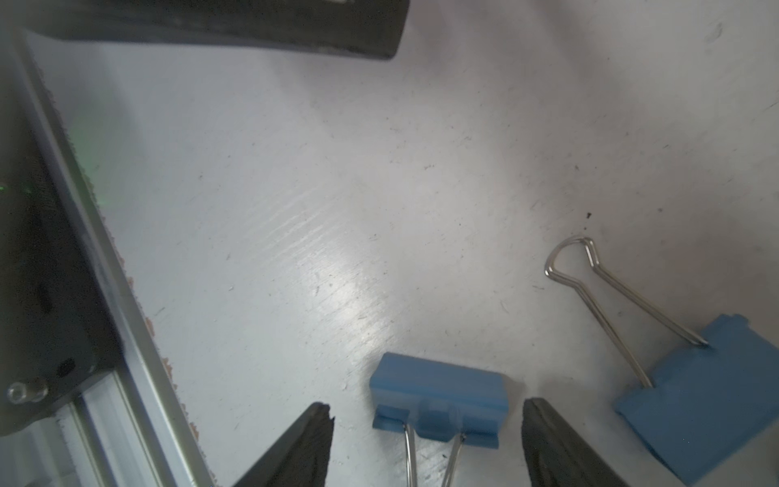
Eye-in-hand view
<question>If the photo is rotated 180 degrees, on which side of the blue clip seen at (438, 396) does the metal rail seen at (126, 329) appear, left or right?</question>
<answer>right</answer>
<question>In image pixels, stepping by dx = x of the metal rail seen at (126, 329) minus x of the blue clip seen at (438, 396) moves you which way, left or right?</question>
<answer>left</answer>
